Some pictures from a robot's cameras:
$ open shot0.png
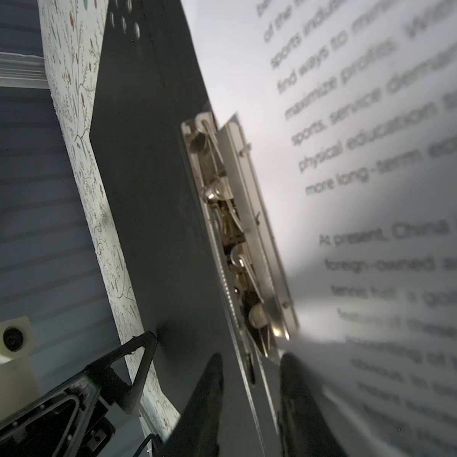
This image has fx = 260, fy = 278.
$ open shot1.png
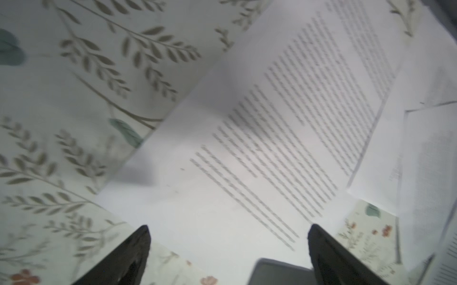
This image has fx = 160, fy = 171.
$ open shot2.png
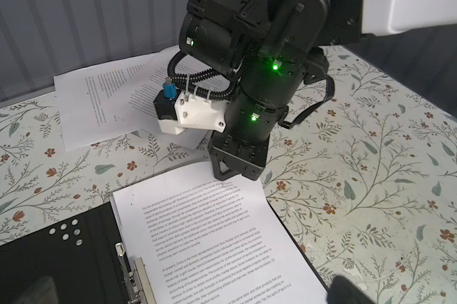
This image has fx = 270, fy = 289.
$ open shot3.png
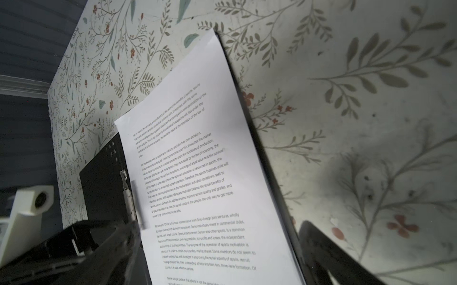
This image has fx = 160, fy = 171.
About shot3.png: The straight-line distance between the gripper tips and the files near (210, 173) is 3.1 inches.
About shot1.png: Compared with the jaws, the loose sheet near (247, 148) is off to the right.
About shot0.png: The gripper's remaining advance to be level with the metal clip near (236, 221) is 0.9 inches.
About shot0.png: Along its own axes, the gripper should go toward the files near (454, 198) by 1.5 inches right and 2.8 inches up.
